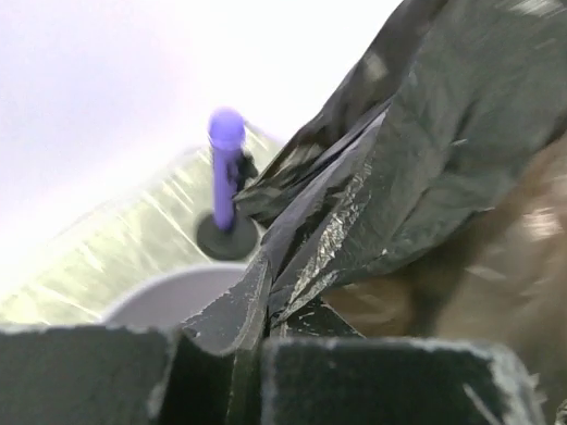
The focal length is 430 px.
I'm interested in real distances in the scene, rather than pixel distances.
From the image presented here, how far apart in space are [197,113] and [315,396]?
34.33 inches

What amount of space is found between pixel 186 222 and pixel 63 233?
7.72 inches

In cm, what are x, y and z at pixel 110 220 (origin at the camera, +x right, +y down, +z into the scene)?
(-29.1, 1.3, 72.5)

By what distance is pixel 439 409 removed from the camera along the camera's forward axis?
0.031 meters

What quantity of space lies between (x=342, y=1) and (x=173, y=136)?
0.412 metres

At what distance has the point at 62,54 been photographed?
1.658 ft

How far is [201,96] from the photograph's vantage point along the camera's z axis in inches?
32.78

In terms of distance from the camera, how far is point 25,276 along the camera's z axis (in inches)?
24.38

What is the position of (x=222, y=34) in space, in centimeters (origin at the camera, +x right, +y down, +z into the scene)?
(-11.0, -32.4, 77.0)

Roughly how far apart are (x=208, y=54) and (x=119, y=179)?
27.6 cm

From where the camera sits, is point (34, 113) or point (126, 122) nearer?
point (34, 113)

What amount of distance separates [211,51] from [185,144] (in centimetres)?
19.9

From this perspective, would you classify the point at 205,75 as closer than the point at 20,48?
No

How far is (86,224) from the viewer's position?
70.8 cm

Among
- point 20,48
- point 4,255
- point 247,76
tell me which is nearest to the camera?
point 20,48

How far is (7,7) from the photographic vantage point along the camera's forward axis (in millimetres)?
417

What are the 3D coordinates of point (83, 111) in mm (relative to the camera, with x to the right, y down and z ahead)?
(-277, -140, 592)

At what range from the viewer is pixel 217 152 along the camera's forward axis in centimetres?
56.5

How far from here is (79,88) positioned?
56.2 centimetres

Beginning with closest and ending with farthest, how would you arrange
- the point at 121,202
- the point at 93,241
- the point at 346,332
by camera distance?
the point at 346,332
the point at 93,241
the point at 121,202

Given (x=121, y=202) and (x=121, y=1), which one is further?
(x=121, y=202)

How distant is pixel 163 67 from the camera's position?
0.689 m

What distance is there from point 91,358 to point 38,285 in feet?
2.223
